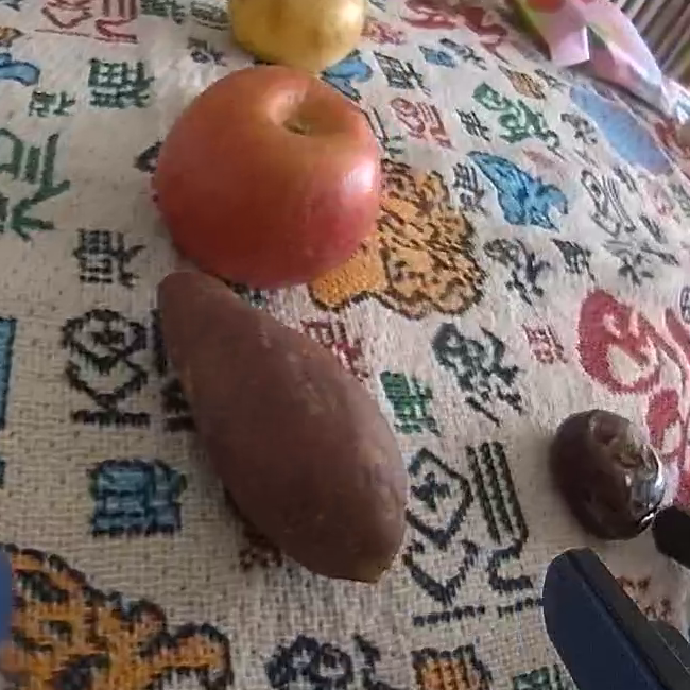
[request] check: width of the brown sweet potato < 0.05 m?
[reply] yes
[request] Please report the distance between the lens and the yellow pear.
[reply] 0.261 m
[request] Which sits in front relative to the camera, the brown sweet potato or the dark brown round fruit?
[reply] the brown sweet potato
[request] How far does the camera sit from the red apple?
[reply] 0.168 m
